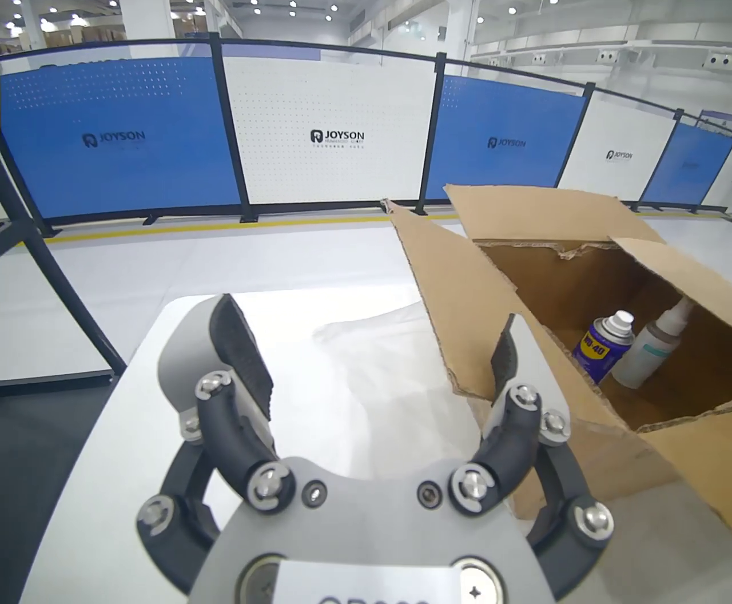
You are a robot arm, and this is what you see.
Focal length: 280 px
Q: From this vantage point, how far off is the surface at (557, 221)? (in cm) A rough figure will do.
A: Around 35 cm.
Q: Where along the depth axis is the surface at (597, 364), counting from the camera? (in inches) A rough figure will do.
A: Roughly 12 in.
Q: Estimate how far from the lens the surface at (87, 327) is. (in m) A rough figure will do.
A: Depth: 0.48 m.
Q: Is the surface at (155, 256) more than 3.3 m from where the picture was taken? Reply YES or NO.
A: NO.
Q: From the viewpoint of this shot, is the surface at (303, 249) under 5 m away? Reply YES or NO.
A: YES.
